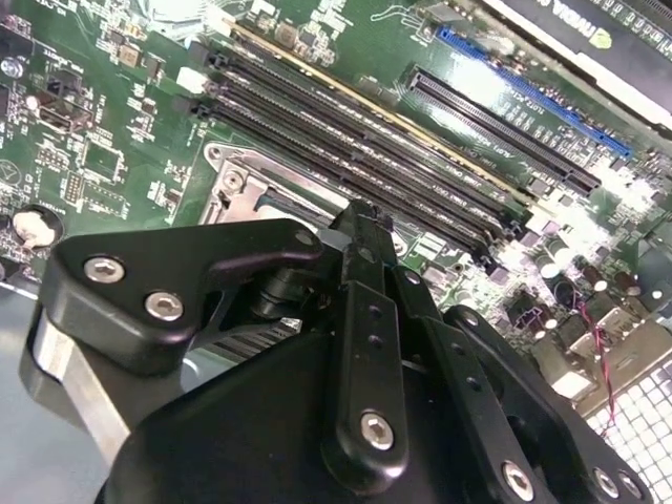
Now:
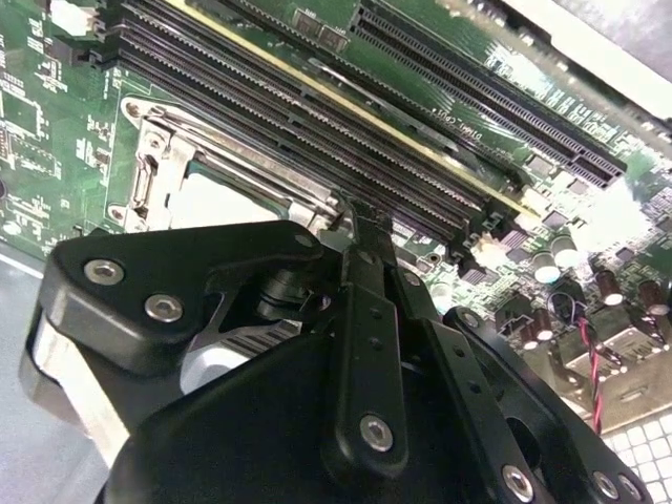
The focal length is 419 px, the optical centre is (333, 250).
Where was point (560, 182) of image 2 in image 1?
[553, 197]
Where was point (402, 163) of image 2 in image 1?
[438, 187]
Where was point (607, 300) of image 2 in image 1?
[596, 287]
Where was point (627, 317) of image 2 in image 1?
[610, 302]
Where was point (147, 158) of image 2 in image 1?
[219, 194]
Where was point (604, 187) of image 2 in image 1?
[587, 197]
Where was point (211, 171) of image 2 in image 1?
[278, 203]
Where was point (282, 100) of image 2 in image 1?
[348, 141]
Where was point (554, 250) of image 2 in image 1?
[553, 251]
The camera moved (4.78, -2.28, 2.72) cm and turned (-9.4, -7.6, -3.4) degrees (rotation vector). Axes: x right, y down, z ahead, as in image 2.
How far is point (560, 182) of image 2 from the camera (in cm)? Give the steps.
Same point in image 1: (553, 197)
Lens distortion: small
Corrected for the turn = (553, 197) rotated by (9.4, 7.6, 3.4) degrees = (645, 134)
Disparity in x = 645 - 560 = 85 px
Pixels from centre = 645 - 333 = 312 px
Depth = (focal length * move right - pixels from centre * move ahead) / disparity = (419 * 4.78 - 312 * 2.72) / 85 = (2002.82 - 848.64) / 85 = 1154.18 / 85 = 13.6 cm
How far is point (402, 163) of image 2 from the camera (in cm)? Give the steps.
Same point in image 1: (438, 187)
Lens distortion: small
Corrected for the turn = (438, 187) rotated by (9.4, 7.6, 3.4) degrees = (511, 118)
Disparity in x = 511 - 402 = 109 px
Pixels from centre = 511 - 333 = 178 px
Depth = (focal length * move right - pixels from centre * move ahead) / disparity = (419 * 4.78 - 178 * 2.72) / 109 = (2002.82 - 484.16) / 109 = 1518.66 / 109 = 13.9 cm
